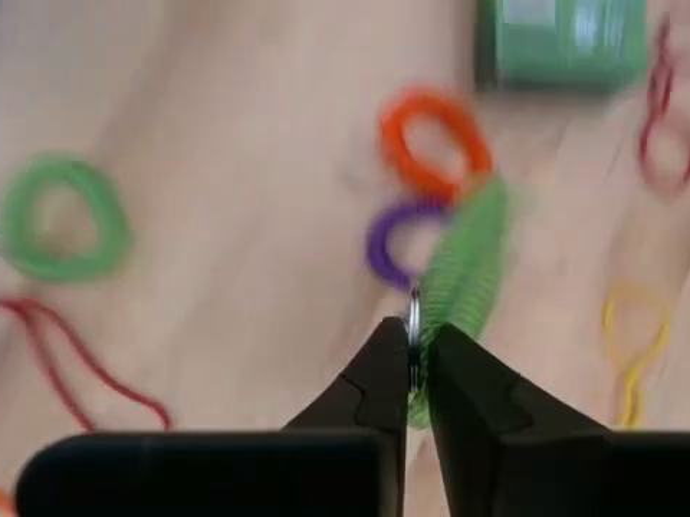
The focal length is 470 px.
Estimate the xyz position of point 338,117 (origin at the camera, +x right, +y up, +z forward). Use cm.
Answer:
(-0.3, 6.5, 21.5)

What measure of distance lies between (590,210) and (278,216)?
15.3 centimetres

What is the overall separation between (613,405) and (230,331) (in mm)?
188

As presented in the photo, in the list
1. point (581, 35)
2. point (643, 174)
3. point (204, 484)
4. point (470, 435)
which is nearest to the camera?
point (204, 484)

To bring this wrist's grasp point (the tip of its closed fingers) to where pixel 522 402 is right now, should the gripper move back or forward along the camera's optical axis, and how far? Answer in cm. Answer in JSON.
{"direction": "back", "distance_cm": 4.5}

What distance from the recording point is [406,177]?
213 millimetres

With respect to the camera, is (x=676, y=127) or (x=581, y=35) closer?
(x=581, y=35)

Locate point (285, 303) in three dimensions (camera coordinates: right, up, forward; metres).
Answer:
(-0.026, -0.020, 0.209)

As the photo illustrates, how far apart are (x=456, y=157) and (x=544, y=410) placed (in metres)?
0.173

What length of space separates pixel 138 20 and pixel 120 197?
7.8 centimetres

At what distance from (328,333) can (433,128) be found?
10.7cm

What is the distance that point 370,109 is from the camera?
21.7 cm

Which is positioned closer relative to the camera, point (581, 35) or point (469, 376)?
point (469, 376)

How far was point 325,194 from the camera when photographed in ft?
0.699

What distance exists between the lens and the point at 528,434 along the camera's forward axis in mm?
55

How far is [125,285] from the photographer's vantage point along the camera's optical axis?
0.204 meters

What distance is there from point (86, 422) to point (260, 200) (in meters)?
0.119

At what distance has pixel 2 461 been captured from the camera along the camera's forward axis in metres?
0.197

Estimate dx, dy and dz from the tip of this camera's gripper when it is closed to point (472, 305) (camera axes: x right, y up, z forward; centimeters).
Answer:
(1.6, 0.8, 1.0)

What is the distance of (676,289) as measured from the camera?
22.7cm

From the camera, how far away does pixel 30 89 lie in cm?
20.4

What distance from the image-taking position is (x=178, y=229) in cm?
20.7

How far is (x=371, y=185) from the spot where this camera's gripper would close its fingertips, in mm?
119

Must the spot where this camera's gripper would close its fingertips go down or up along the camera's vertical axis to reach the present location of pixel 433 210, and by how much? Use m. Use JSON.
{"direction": "up", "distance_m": 0.043}

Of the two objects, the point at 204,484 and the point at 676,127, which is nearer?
the point at 204,484

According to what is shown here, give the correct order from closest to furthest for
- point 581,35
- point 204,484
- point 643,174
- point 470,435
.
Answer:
point 204,484, point 470,435, point 581,35, point 643,174

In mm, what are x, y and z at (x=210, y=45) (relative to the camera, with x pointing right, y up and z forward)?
(-60, 95, 212)
